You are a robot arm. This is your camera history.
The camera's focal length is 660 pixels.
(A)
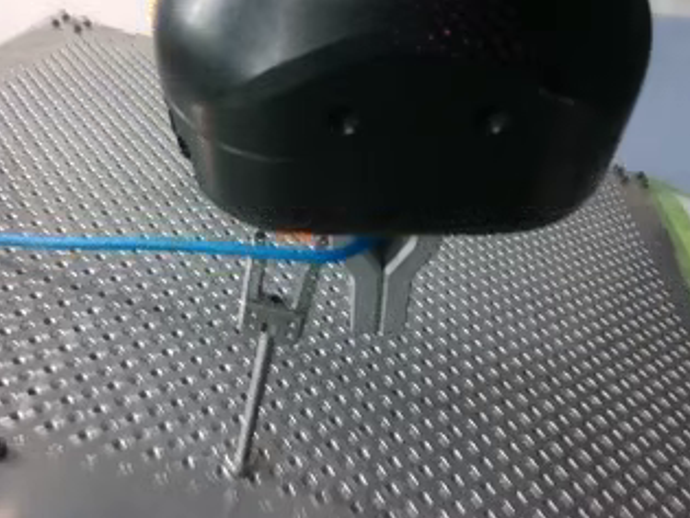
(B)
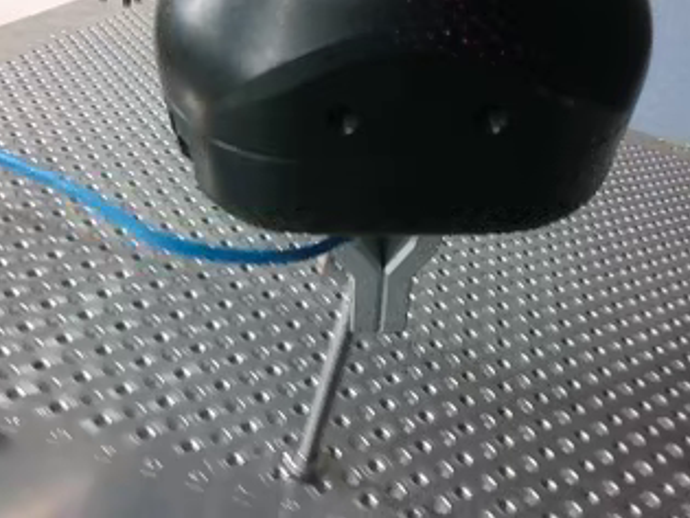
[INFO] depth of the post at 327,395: 26.3 centimeters
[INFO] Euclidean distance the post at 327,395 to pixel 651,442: 19.3 centimeters
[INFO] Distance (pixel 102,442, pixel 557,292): 31.3 centimeters
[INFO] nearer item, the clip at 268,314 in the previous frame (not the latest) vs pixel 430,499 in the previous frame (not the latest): the clip at 268,314 in the previous frame (not the latest)
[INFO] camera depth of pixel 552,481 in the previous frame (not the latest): 43.4 centimeters
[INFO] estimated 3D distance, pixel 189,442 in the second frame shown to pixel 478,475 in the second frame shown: 13.1 centimeters
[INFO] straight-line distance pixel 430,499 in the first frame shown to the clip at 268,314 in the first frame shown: 16.8 centimeters
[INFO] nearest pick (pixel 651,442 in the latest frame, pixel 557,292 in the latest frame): pixel 651,442 in the latest frame
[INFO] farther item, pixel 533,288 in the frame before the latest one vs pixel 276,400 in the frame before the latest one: pixel 533,288 in the frame before the latest one
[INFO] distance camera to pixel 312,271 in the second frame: 42.0 centimeters
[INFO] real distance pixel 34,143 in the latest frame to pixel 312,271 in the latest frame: 22.7 centimeters
